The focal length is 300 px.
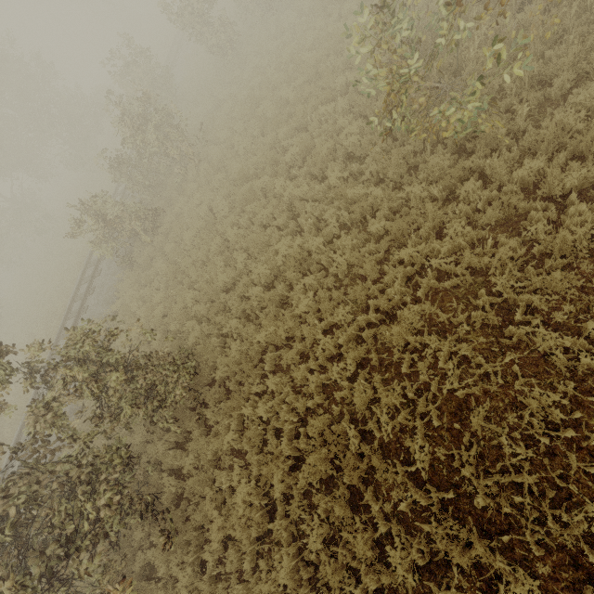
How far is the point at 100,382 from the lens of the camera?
571cm

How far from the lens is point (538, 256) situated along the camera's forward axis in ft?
17.0

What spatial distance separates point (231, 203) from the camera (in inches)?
450

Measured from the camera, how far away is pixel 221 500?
6.78 m

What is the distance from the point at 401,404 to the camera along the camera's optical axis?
5.52m

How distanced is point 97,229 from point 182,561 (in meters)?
12.0

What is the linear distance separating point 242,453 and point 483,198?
300 inches

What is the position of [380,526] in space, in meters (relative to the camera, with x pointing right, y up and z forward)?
(1.38, -3.81, 4.93)

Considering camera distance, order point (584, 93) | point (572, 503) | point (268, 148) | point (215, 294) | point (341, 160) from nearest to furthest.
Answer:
point (572, 503) → point (584, 93) → point (341, 160) → point (215, 294) → point (268, 148)

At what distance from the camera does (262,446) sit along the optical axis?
686 cm

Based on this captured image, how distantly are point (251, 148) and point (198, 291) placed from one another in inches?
245

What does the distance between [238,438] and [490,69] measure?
8673mm

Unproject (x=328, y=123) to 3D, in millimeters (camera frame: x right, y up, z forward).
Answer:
(1044, 5810, 9969)

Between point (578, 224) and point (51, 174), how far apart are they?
34.2 m

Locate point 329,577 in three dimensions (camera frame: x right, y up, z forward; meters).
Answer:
(0.51, -4.35, 4.60)

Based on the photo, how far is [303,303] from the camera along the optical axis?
6.99 m

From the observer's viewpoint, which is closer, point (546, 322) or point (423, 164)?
point (546, 322)

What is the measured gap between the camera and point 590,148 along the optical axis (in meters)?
4.98

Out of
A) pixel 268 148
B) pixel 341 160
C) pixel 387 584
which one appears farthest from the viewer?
pixel 268 148

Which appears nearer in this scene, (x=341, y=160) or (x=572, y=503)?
(x=572, y=503)

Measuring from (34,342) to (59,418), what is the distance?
1.63 m

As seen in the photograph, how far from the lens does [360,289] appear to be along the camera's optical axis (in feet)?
21.2
